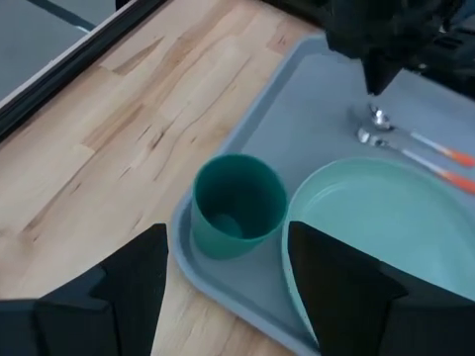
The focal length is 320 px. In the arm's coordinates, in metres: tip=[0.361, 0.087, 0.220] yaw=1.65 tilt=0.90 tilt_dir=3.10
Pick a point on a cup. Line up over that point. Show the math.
Cup: pixel (239, 197)
Going straight down, the gripper lands at: (174, 323)
Offset right in the picture ≈ 0.057 m
Offset up in the picture ≈ 0.112 m
Picture right, in the arm's axes = (cos(yaw), sin(yaw)) = (cos(1.65), sin(1.65)) = (-0.079, 0.997)
Picture up, in the arm's axes = (-sin(yaw), cos(yaw)) = (-0.997, -0.079)
Move = offset right * picture right + offset up * picture up = 0.057 * (-0.079, 0.997) + 0.112 * (-0.997, -0.079) = (-0.116, 0.048) m
New position = tip + move = (0.361, 0.087) + (-0.116, 0.048) = (0.245, 0.135) m
Distance to move = sqrt((-0.116)^2 + 0.048^2) = 0.126 m
Lined up before moving (within 0.02 m)? 0.126 >= 0.02, so no
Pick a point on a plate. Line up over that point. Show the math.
Plate: pixel (369, 201)
Going straight down, the gripper lands at: (174, 323)
Offset right in the picture ≈ 0.226 m
Offset up in the picture ≈ 0.136 m
Picture right, in the arm's axes = (cos(yaw), sin(yaw)) = (cos(1.65), sin(1.65)) = (-0.079, 0.997)
Picture up, in the arm's axes = (-sin(yaw), cos(yaw)) = (-0.997, -0.079)
Move = offset right * picture right + offset up * picture up = 0.226 * (-0.079, 0.997) + 0.136 * (-0.997, -0.079) = (-0.153, 0.215) m
New position = tip + move = (0.361, 0.087) + (-0.153, 0.215) = (0.208, 0.302) m
Distance to move = sqrt((-0.153)^2 + 0.215^2) = 0.264 m
Lined up before moving (within 0.02 m)? 0.264 >= 0.02, so no
